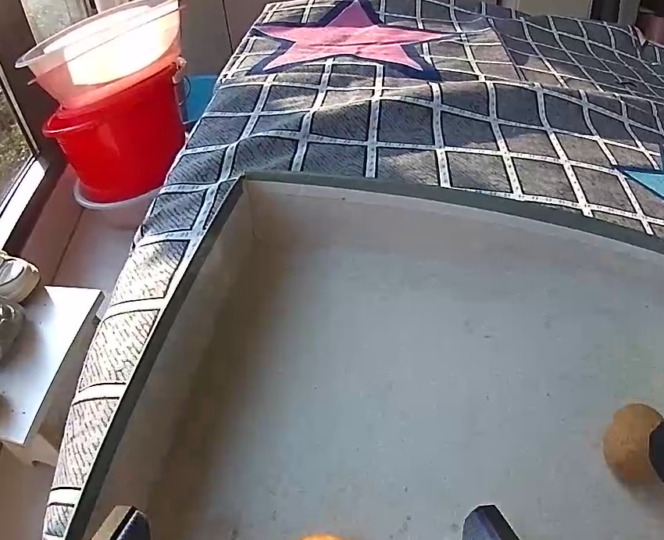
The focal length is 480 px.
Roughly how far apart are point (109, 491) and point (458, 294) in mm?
145

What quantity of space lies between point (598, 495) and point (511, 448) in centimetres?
3.5

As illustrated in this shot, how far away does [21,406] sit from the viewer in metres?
0.56

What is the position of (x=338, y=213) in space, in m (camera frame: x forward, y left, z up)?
(0.199, -0.003, 0.023)

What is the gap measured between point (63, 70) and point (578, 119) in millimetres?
902

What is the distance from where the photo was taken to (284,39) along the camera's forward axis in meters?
0.42

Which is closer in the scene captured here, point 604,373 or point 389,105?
point 604,373

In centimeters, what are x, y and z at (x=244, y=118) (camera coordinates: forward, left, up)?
(30.7, 5.6, 10.2)

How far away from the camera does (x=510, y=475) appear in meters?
0.13

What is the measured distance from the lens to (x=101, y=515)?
10.5 centimetres

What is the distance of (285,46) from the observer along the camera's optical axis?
1.337 ft

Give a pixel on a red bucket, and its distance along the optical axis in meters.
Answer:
[122,141], 0.967 meters

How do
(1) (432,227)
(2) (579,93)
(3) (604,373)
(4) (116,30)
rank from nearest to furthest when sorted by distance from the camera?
(3) (604,373)
(1) (432,227)
(2) (579,93)
(4) (116,30)

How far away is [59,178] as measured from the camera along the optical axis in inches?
42.55

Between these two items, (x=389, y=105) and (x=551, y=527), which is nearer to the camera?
(x=551, y=527)

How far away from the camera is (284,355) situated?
0.17 metres

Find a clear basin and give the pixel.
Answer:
[114, 44]

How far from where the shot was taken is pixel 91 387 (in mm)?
168

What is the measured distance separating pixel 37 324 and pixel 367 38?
629mm
